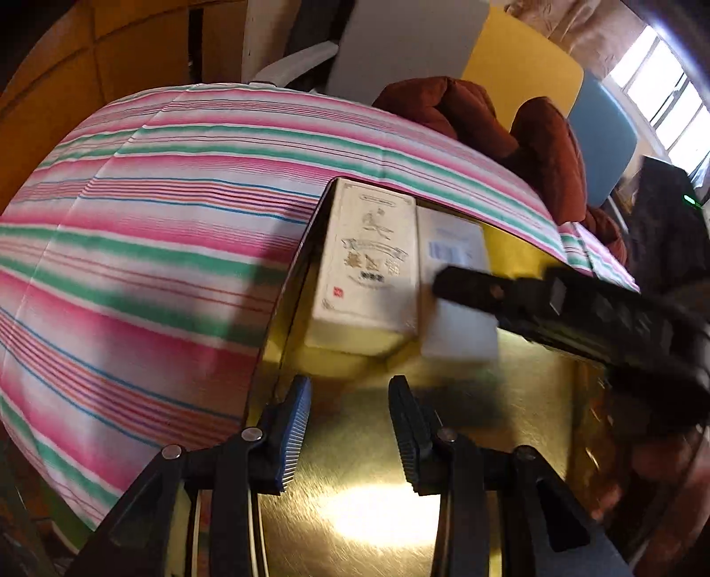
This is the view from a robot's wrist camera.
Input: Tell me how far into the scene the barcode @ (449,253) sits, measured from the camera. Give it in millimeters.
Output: ~146 mm
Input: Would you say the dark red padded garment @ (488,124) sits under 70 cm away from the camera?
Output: yes
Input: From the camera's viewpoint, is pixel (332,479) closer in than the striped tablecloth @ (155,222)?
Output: yes
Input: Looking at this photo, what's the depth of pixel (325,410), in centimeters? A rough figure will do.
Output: ~14 cm
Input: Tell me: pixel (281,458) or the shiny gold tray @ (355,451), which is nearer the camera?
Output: pixel (281,458)
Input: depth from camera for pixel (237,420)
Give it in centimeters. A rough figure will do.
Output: ~14 cm
